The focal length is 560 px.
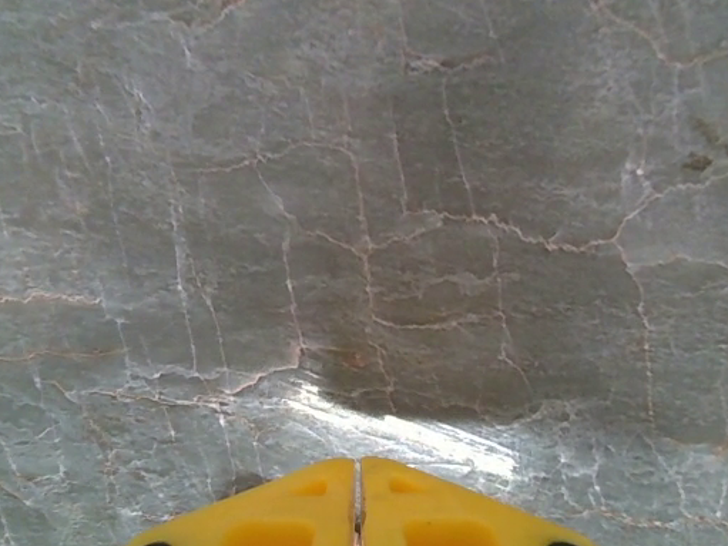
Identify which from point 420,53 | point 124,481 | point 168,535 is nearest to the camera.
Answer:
point 168,535

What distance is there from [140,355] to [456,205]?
69mm

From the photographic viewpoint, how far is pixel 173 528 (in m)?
0.066

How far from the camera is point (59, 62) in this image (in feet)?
0.314

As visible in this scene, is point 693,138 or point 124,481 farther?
point 124,481

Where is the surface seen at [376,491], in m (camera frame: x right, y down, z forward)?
(0.002, 0.030, 0.076)

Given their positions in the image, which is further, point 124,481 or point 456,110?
point 124,481

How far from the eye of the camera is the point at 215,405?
112 mm

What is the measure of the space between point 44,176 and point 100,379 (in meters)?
0.043

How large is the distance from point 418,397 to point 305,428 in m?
0.024

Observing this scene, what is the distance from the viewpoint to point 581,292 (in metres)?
0.092

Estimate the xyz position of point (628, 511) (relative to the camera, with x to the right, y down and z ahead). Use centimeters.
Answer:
(4.9, 4.4, 10.4)

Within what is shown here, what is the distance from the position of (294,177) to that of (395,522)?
0.184 ft

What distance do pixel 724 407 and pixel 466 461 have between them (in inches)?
1.78

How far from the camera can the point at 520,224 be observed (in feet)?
0.298

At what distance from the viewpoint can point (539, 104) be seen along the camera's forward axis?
85 mm

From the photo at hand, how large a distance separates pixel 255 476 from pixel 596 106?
0.095 m

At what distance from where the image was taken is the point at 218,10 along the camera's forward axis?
3.48 inches

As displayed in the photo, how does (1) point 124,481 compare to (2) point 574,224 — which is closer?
(2) point 574,224

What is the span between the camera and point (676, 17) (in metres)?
0.078

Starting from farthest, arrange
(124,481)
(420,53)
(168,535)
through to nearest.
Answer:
(124,481) > (420,53) > (168,535)

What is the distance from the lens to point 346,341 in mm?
103

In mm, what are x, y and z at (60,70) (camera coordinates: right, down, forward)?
(-53, -35, 96)
